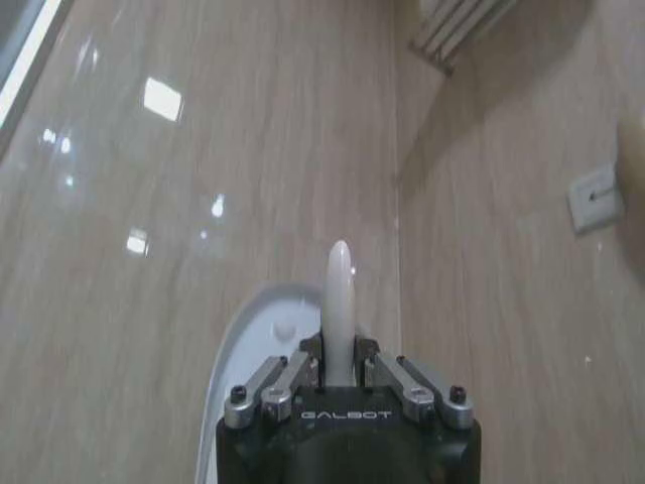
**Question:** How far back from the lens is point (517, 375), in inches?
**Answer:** 29.8 inches

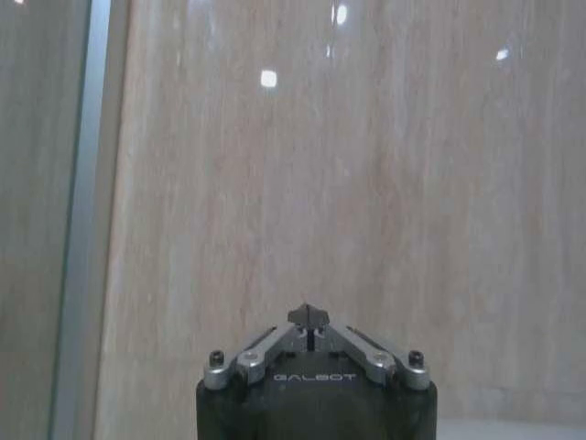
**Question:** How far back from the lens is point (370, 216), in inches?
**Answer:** 16.5 inches

